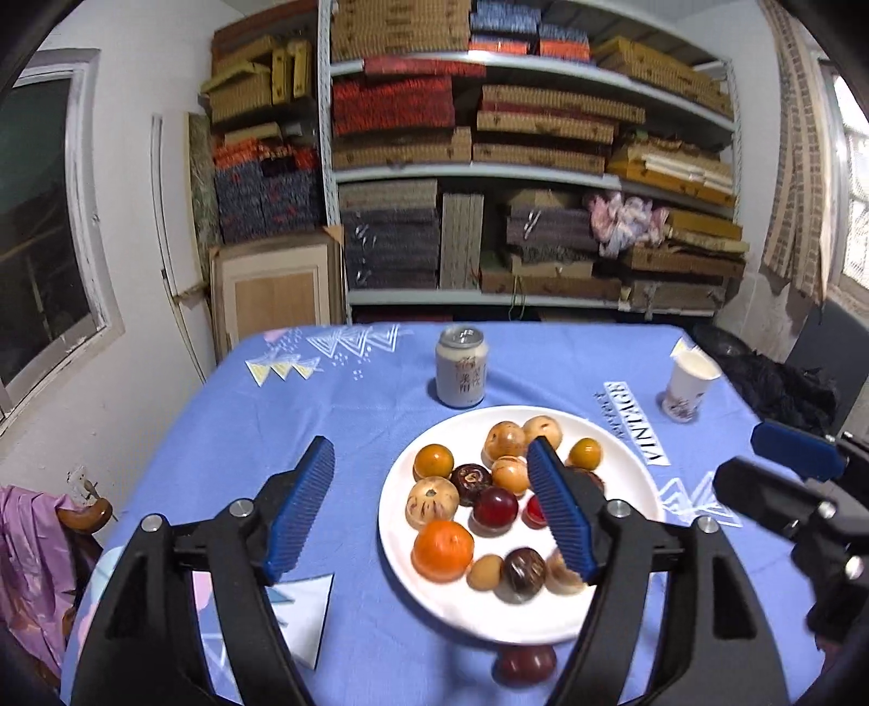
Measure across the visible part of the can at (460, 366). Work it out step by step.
Real size: about 6.2 cm
Opposite edges: (436, 366), (486, 366)
Size in the image = 486 - 436 = 50 px
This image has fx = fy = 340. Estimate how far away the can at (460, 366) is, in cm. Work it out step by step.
Distance from the camera = focal length * real size / size in the image = 340 * 6.2 / 50 = 42.2 cm
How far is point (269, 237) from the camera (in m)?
1.271
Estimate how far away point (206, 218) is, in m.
1.201
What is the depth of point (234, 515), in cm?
6.8
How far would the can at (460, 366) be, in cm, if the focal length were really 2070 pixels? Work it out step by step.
Distance from the camera = focal length * real size / size in the image = 2070 * 6.2 / 50 = 256.7 cm
